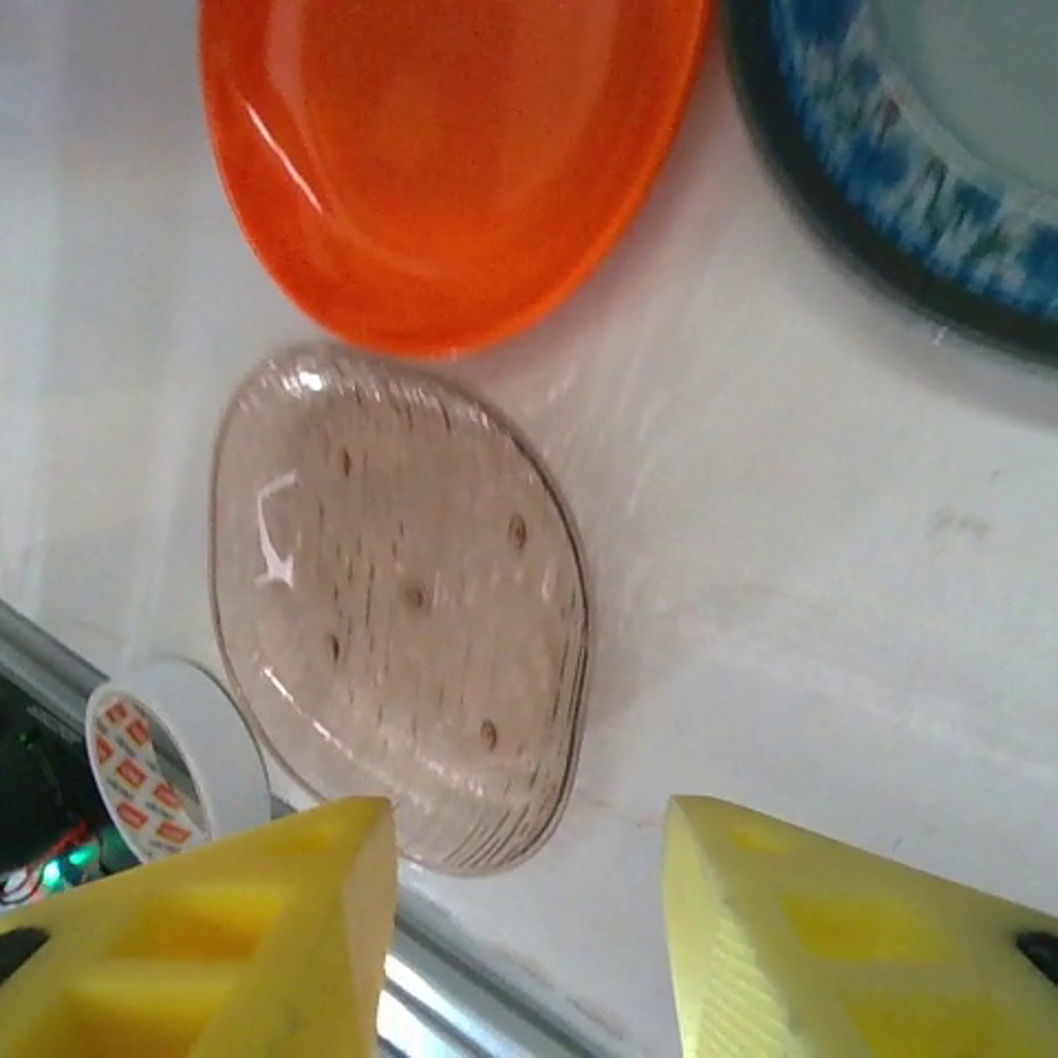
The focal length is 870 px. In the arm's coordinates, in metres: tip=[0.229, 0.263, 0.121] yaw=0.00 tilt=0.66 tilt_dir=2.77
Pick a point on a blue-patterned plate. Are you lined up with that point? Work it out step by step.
Blue-patterned plate: pixel (1015, 155)
Where the gripper would land if it went straight down: (838, 591)
Offset right in the image: about 0.023 m
Offset up in the image: about 0.081 m
Image right, in the arm's axes = (cos(yaw), sin(yaw)) = (cos(0.00), sin(0.00)) = (1.000, 0.000)
Image up, in the arm's axes = (-sin(yaw), cos(yaw)) = (0.000, 1.000)
Move = offset right * image right + offset up * image up = 0.023 * (1.000, 0.000) + 0.081 * (0.000, 1.000) = (0.023, 0.081) m
Target = tip + move = (0.229, 0.263) + (0.023, 0.081) = (0.252, 0.344) m
Length of the move = sqrt(0.023^2 + 0.081^2) = 0.084 m
Lined up (within 0.02 m)? 0.084 >= 0.02, so no
